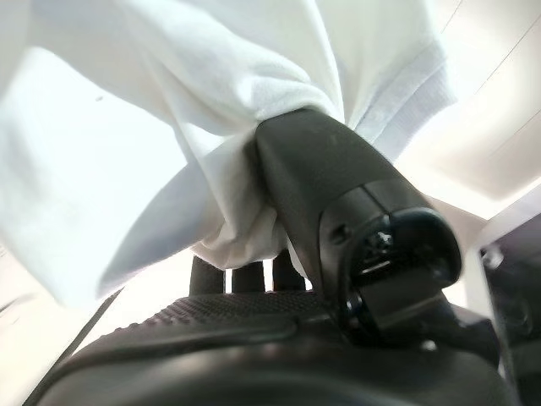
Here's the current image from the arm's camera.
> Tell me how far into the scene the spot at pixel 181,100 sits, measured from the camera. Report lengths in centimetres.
The camera is 9.2 cm from the spot at pixel 181,100.
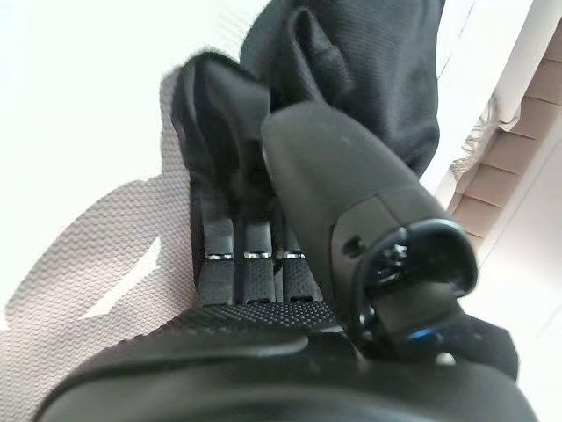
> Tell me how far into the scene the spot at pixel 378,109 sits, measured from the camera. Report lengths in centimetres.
The camera is 15.1 cm from the spot at pixel 378,109.
